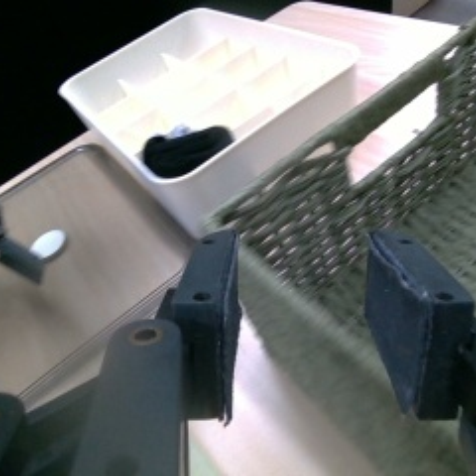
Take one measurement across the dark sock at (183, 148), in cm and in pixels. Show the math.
True span ≈ 6.8 cm
Endpoints: (145, 165), (229, 130)
Span in pixels = √((229 - 145)² + (165 - 130)²) = 91 px
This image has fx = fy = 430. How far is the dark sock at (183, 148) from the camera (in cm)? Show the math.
Depth = focal length × true span / span in pixels = 430 × 6.8 / 91 = 32.1 cm
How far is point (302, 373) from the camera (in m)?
0.227
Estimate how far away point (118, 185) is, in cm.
44.9
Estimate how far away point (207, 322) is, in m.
0.069
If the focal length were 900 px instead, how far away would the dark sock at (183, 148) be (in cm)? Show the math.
Depth = focal length × true span / span in pixels = 900 × 6.8 / 91 = 67.3 cm
